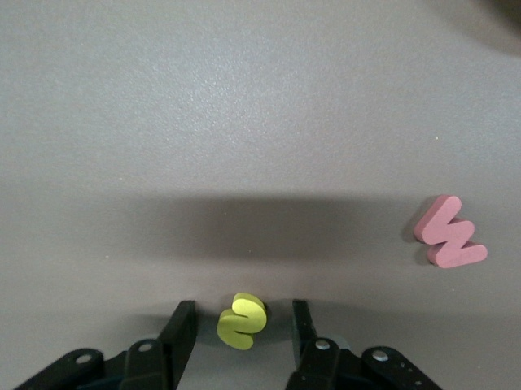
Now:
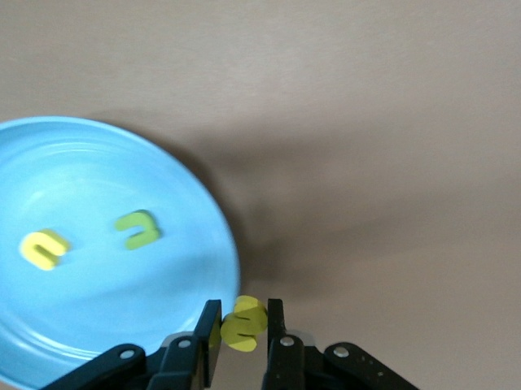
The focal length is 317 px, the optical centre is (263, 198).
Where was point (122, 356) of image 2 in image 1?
on the gripper
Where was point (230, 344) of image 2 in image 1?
moved
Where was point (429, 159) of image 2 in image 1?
out of view
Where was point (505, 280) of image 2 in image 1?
[24, 273]
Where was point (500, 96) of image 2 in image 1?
out of view
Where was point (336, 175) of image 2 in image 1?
out of view
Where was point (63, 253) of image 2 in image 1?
out of view
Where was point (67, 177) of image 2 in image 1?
out of view
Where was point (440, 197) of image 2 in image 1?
out of view
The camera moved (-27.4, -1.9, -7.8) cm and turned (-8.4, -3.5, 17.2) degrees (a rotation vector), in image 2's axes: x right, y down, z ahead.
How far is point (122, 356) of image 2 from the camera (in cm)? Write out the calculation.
Match in image 1: it moves with the camera, so can't triangulate
Depth ≈ 10.7 cm
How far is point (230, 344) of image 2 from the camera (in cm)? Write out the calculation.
Match in image 1: it moved, so can't triangulate
Depth ≈ 14.9 cm
